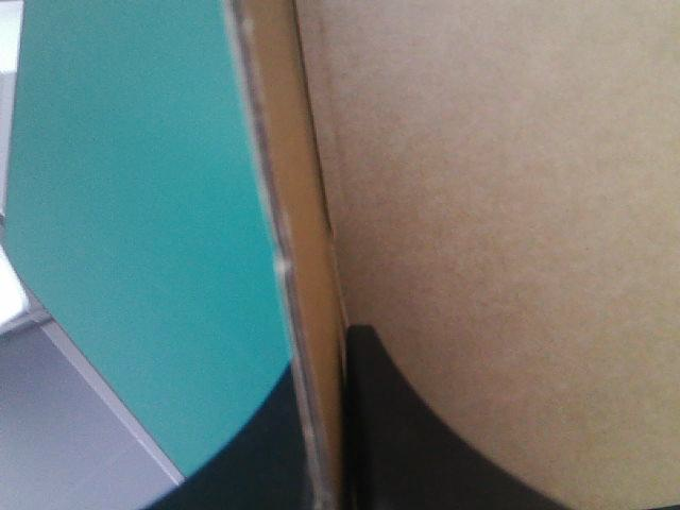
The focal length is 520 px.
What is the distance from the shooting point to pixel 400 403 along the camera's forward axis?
3.30 inches

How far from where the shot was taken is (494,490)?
61 mm

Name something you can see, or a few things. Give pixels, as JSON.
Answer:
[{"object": "upright board wall", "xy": [309, 267]}]

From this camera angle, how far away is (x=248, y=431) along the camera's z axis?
0.077 meters

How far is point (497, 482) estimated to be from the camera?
2.48 inches

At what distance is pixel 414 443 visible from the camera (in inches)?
2.86

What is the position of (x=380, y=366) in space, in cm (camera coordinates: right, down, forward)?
(0.8, 2.5, 9.7)

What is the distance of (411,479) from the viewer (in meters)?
0.063

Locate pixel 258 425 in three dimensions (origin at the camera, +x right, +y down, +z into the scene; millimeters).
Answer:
(-11, 29, 79)

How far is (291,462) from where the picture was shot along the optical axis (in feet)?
0.224

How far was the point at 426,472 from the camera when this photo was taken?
0.065 meters
